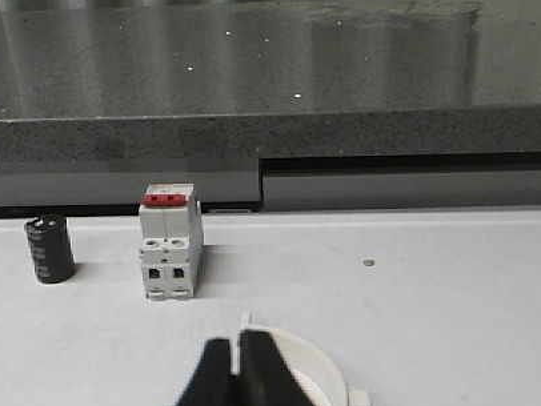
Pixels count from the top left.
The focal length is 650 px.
Question: Point <216, 137> or point <81, 341>, farther from camera?
Answer: point <216, 137>

Question: Point <123, 322> or point <284, 183>, farther from camera?
Answer: point <284, 183>

Question: Point <253, 326> or point <260, 364>, farther from camera?
Answer: point <253, 326>

